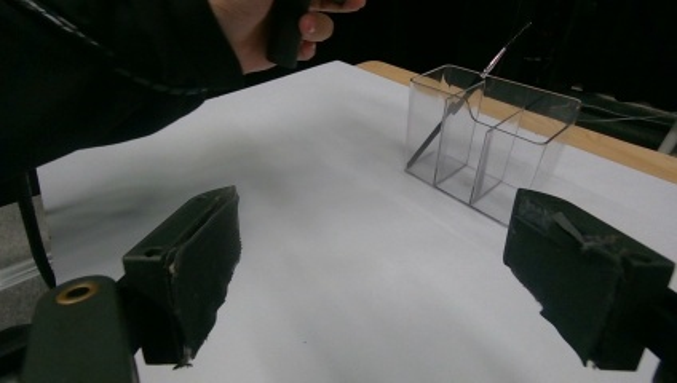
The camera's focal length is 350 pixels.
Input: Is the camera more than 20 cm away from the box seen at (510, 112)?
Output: Yep
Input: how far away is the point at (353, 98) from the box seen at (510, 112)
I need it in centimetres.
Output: 26.9
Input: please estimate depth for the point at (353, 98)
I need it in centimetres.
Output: 53.0
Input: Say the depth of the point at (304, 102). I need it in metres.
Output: 0.526
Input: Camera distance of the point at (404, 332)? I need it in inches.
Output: 9.1
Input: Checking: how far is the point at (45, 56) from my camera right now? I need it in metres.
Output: 0.207
